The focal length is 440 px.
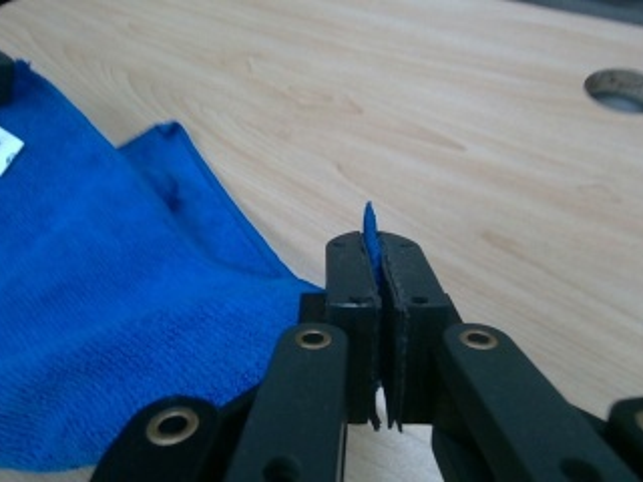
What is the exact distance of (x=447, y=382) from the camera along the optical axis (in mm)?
67

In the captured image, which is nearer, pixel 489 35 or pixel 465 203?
pixel 465 203

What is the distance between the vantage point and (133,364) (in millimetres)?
167

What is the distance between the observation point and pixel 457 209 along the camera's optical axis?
0.226 meters

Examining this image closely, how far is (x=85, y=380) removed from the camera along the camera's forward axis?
0.166 metres

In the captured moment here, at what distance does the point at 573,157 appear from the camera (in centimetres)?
24.1

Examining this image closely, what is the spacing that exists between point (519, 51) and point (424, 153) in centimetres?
13.2

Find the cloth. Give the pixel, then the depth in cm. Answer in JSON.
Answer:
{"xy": [57, 302], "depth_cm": 19.8}

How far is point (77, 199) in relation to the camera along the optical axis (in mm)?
225

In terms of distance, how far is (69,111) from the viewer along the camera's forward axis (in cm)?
23.7

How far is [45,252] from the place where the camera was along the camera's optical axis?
21.4 centimetres

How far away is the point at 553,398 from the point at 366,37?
0.339m

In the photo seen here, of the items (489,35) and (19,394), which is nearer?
(19,394)

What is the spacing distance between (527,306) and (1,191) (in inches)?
10.57

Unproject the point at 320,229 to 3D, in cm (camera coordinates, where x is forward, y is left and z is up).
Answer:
(22.6, 0.0, 0.6)

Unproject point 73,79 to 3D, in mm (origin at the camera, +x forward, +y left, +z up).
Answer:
(347, 196, 128)

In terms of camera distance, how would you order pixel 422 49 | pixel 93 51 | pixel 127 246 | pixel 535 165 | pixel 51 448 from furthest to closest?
pixel 93 51 → pixel 422 49 → pixel 535 165 → pixel 127 246 → pixel 51 448

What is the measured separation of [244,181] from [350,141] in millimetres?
69
